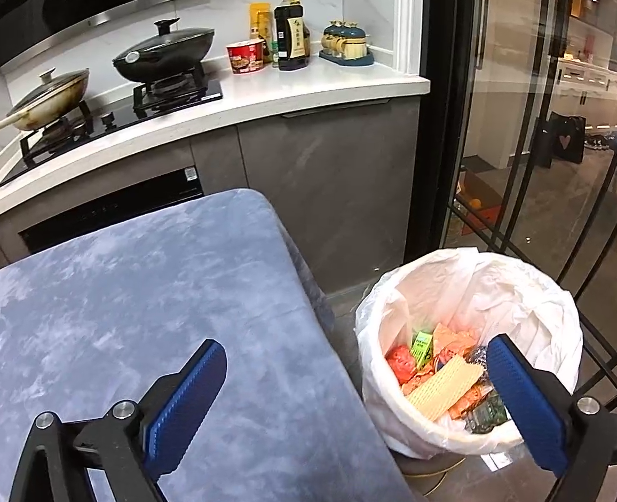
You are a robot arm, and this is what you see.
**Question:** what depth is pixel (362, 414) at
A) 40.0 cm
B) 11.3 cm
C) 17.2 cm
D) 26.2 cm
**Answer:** D

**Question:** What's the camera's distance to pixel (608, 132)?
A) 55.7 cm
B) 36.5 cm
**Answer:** B

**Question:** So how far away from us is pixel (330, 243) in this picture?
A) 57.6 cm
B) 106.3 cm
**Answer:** B

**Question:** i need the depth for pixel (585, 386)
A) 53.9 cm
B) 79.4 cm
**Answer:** A

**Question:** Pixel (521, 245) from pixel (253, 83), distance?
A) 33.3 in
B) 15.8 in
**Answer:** A

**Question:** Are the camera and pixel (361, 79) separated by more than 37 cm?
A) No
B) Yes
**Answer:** B

